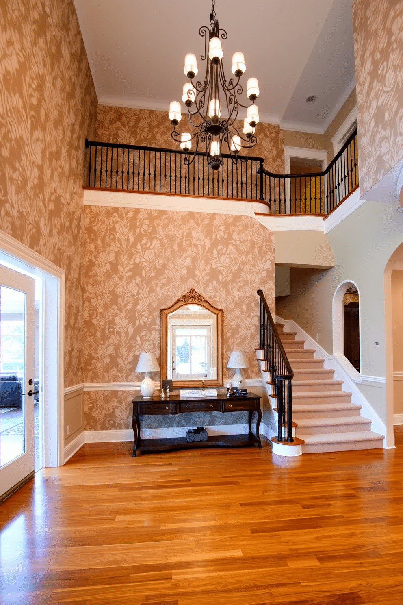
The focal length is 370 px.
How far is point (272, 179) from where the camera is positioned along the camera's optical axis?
7.86 m

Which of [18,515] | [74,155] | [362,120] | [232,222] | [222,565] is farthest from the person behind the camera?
[232,222]

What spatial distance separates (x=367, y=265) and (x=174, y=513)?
420cm

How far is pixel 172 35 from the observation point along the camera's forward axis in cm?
587

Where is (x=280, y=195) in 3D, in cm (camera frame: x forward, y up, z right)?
(786, 228, 169)

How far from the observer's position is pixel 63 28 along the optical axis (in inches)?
176

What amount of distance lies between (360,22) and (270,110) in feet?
11.5

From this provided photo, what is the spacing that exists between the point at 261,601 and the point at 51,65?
16.5 feet

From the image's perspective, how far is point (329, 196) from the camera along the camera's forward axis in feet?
23.1

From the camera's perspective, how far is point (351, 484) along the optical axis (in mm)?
3736

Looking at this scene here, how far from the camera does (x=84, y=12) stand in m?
5.38

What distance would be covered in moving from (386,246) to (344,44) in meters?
3.74

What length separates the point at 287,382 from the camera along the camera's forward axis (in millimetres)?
5148

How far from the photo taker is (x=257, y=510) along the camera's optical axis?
317cm

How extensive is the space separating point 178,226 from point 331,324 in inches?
124

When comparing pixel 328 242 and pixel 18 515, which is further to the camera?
pixel 328 242

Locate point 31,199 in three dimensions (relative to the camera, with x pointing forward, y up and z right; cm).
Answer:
(346, 96, -159)

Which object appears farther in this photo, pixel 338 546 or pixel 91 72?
pixel 91 72

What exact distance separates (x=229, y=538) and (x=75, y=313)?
3.34 metres

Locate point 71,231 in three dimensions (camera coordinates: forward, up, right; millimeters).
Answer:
(4770, 921, -1682)

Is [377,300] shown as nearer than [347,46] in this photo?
Yes

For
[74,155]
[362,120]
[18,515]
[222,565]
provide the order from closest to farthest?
[222,565]
[18,515]
[362,120]
[74,155]

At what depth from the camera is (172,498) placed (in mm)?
3418
